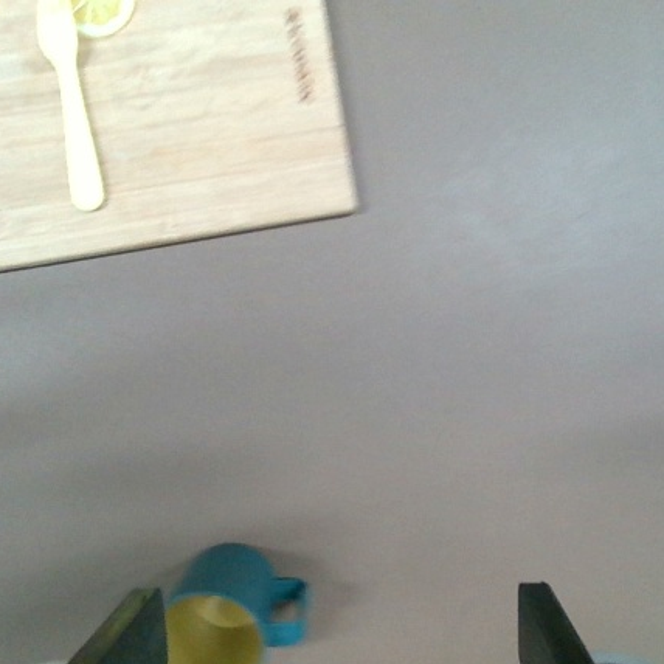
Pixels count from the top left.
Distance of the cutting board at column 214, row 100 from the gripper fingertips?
around 408 millimetres
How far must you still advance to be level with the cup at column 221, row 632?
around 282 millimetres
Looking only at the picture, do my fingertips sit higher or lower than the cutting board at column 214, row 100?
lower
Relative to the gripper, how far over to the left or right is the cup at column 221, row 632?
left 114 millimetres
